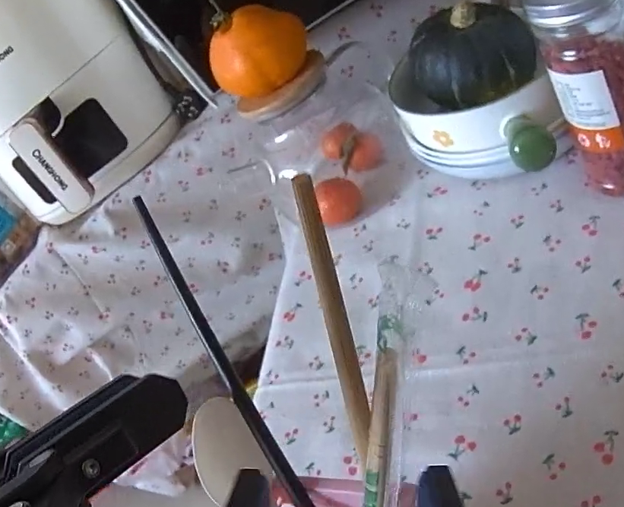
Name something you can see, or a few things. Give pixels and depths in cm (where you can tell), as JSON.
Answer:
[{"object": "black chopstick", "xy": [248, 411], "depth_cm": 21.0}, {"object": "brown bamboo chopstick", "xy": [331, 305]}]

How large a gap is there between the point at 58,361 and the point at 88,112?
32.2 centimetres

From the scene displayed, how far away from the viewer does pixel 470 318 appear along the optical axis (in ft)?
1.14

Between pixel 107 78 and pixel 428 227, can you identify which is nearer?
pixel 428 227

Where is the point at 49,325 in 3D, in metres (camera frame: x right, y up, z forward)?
(-0.329, -0.081, 0.643)

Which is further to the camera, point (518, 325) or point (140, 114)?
point (140, 114)

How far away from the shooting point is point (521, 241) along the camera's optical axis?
36.6 centimetres

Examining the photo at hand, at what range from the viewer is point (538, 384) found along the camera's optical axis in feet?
0.95

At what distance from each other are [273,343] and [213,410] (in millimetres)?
232

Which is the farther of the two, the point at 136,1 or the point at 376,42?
the point at 376,42

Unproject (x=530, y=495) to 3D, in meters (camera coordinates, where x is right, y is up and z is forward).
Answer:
(0.111, -0.121, 0.250)

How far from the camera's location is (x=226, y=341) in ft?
2.26

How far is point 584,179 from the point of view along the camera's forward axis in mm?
372

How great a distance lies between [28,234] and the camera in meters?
0.66

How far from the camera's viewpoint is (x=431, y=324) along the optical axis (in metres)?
0.36

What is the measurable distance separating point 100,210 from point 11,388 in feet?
0.96

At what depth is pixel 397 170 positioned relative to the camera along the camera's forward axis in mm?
498

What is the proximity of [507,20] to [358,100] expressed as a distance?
0.479 feet
